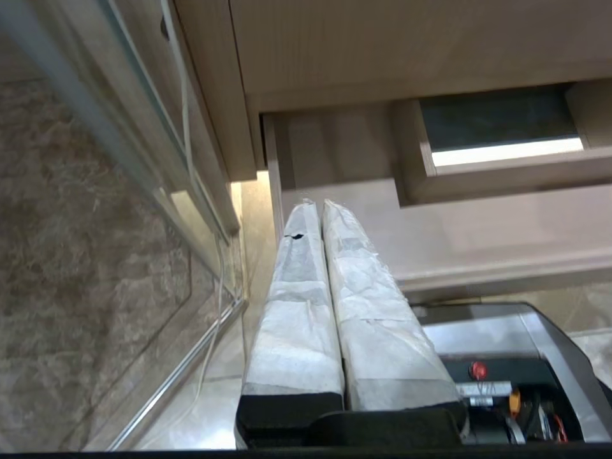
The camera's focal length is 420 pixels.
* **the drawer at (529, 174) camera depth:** 713 mm
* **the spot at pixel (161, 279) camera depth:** 863 mm
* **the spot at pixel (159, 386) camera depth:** 788 mm
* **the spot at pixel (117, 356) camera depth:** 801 mm
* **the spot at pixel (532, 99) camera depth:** 837 mm
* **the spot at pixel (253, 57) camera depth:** 490 mm
